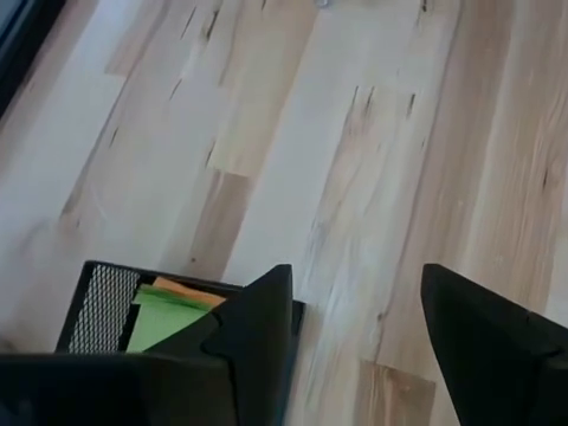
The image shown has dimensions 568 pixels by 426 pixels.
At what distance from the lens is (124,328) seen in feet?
0.700

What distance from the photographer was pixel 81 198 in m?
0.282

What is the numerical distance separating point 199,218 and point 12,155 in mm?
170

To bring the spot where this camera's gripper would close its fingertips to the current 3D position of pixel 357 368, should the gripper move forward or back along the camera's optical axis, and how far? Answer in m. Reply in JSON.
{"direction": "forward", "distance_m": 0.090}

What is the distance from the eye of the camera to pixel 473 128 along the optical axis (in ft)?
0.724

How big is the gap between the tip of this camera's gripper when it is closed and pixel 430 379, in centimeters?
11.5

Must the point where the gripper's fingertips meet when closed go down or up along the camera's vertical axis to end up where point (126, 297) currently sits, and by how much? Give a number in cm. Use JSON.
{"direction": "down", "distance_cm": 2.5}

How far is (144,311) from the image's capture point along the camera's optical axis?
217mm

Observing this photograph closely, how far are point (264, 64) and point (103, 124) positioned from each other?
0.128 meters

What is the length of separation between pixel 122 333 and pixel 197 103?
0.525 feet

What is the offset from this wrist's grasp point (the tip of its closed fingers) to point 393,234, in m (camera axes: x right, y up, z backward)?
(0.041, 0.008, -0.107)

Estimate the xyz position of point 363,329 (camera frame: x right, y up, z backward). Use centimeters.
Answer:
(4.3, -6.3, -20.3)

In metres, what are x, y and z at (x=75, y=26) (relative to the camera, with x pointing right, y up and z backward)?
(-0.174, 0.157, -0.342)

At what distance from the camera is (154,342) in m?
0.210

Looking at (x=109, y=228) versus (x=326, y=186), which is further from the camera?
(x=109, y=228)

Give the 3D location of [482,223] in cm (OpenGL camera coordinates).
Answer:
(11.1, -0.6, -20.3)

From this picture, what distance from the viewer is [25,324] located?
26.1 centimetres

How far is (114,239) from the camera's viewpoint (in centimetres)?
26.4

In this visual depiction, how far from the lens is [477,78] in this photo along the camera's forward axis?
9.06 inches

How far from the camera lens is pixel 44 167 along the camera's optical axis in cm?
30.0

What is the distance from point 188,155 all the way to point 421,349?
0.191 m

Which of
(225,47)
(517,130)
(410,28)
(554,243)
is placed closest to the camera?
(554,243)

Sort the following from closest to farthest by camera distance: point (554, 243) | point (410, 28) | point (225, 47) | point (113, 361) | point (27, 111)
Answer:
point (113, 361), point (554, 243), point (410, 28), point (225, 47), point (27, 111)

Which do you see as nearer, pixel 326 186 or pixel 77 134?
pixel 326 186

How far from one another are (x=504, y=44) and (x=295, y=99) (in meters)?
0.140

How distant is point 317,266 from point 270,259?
2.9cm

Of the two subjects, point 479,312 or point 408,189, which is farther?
point 408,189
